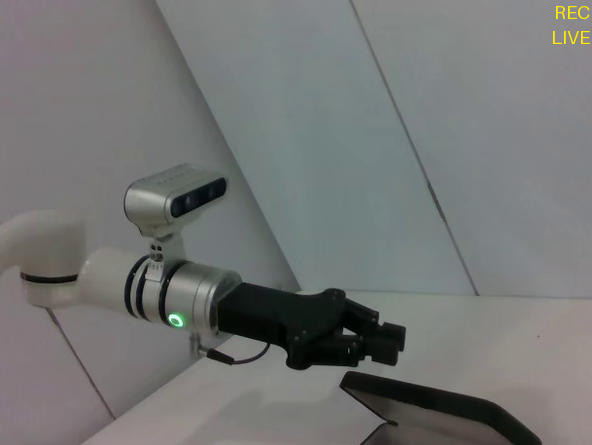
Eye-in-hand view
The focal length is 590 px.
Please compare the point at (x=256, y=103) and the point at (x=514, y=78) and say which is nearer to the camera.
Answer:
The point at (x=514, y=78).
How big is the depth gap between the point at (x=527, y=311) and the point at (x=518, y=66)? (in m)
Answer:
0.085 m.
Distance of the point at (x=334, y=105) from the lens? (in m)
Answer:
0.732 m.
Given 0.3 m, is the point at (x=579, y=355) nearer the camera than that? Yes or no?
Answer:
No.
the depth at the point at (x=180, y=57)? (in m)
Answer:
0.927 m.
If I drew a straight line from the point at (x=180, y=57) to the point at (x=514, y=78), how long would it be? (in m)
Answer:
0.552 m.
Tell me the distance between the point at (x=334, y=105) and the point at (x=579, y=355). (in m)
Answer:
0.394 m.
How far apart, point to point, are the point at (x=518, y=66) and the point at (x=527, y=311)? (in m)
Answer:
0.255 m.
